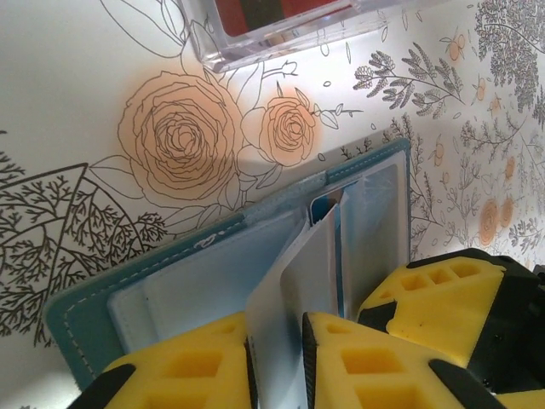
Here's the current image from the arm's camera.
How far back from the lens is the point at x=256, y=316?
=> Roughly 82 millimetres from the viewpoint.
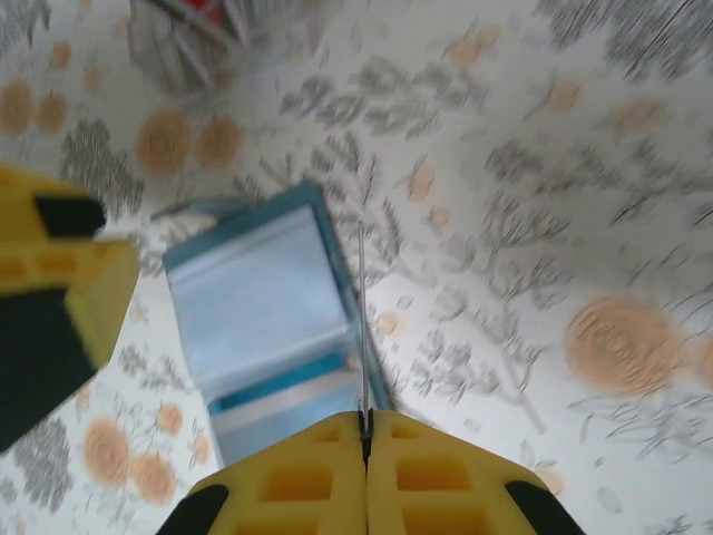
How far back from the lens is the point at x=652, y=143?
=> Roughly 169 millimetres from the viewpoint.
